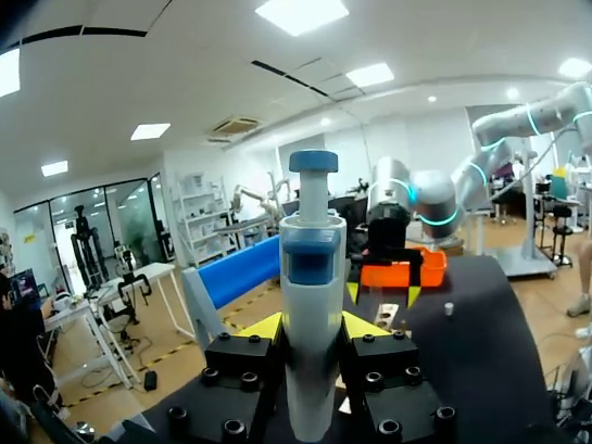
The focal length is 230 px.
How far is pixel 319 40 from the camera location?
6.022ft

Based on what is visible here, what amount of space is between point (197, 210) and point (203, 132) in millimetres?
1666

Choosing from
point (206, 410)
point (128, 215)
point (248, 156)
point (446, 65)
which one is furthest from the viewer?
point (248, 156)

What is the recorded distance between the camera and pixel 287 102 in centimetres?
354.7

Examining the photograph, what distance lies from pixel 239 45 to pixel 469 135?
4841mm

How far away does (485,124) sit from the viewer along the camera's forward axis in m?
0.497

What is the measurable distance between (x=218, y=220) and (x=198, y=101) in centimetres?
289.8

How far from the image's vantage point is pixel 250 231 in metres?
5.304

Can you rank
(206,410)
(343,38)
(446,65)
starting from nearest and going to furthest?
(206,410), (343,38), (446,65)

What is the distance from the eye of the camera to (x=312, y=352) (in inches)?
3.25

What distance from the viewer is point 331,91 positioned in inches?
130.58

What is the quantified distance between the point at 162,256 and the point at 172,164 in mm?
2478

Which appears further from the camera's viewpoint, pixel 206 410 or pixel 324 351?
pixel 324 351

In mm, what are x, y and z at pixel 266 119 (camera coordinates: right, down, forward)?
(-607, -2049, 4300)

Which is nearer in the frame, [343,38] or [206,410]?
[206,410]

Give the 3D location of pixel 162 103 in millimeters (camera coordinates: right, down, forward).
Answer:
(-1783, -1563, 2383)

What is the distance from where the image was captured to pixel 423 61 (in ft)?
7.243

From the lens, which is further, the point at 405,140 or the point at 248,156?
the point at 248,156

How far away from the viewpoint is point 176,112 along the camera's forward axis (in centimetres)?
279.5

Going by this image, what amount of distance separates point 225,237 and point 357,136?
392.4cm

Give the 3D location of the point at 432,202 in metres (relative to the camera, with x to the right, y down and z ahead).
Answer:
(0.292, -0.044, 0.432)

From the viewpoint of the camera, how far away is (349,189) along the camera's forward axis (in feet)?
18.123

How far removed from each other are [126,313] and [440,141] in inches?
252.53
